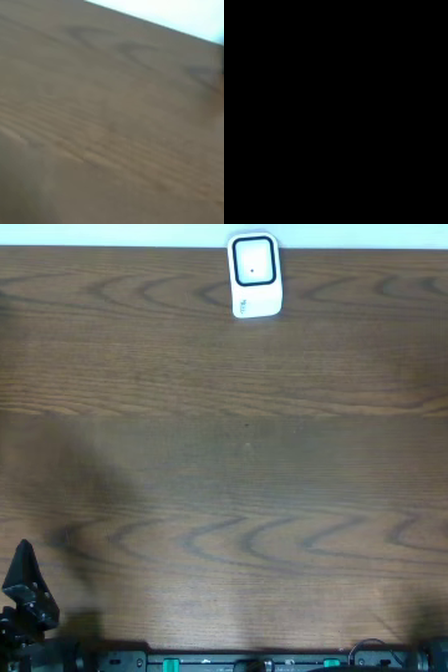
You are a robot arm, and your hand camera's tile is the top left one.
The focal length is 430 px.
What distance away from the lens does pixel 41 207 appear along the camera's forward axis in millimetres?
470

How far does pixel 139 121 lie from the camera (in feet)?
1.992

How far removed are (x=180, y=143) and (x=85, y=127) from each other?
0.433ft

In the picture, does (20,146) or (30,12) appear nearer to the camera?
(20,146)

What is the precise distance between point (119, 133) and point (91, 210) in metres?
0.127

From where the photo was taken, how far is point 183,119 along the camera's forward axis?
2.092ft

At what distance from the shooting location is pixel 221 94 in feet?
2.309

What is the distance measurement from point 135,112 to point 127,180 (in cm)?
11.9

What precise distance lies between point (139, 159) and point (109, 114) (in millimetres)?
77

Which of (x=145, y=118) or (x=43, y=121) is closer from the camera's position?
(x=43, y=121)

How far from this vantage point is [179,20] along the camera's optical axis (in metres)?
0.773

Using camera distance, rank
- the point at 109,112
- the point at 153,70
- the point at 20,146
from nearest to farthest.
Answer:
the point at 20,146 < the point at 109,112 < the point at 153,70

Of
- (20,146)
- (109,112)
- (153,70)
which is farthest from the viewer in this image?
(153,70)

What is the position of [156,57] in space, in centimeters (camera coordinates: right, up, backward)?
(6.7, 8.6, -71.6)

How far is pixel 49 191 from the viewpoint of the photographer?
0.487m

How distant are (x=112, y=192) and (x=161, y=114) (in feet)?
0.531

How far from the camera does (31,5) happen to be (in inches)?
27.73

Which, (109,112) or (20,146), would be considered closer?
(20,146)

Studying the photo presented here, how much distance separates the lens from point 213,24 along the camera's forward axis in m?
0.771

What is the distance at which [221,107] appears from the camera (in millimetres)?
682

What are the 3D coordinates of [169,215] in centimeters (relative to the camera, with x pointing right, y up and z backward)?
(6.4, -12.1, -52.2)

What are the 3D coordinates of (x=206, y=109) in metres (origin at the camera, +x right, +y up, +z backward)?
(0.132, 0.004, -0.669)

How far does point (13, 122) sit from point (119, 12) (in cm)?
32.8
